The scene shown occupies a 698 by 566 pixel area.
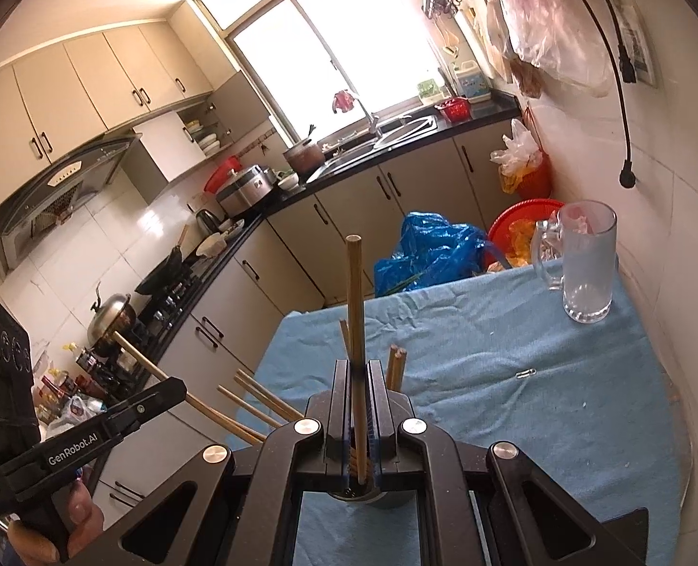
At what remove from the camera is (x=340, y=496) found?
228 mm

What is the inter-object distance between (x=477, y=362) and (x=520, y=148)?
0.862 metres

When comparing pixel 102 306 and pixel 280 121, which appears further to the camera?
pixel 280 121

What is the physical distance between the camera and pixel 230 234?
4.819 feet

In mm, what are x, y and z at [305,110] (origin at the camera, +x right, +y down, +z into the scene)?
(-297, -1181, 1752)

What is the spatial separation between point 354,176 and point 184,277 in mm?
987

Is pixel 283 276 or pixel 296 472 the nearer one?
pixel 296 472

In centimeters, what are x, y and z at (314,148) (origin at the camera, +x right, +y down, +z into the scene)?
(-21.7, -84.5, 169.7)

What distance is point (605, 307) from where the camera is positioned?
11.38 inches

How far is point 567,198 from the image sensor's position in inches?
30.93

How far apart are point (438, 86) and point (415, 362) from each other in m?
1.659

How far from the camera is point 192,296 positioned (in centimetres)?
111.6

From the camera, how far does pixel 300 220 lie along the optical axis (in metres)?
1.598

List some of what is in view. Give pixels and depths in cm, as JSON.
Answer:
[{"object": "dark round holder", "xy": [371, 493], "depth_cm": 21.9}, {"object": "mug", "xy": [586, 263], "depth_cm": 26.9}]

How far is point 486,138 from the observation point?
1068mm

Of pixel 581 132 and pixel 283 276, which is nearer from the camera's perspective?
pixel 581 132

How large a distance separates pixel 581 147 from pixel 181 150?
6.211 ft

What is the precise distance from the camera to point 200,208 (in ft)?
5.972
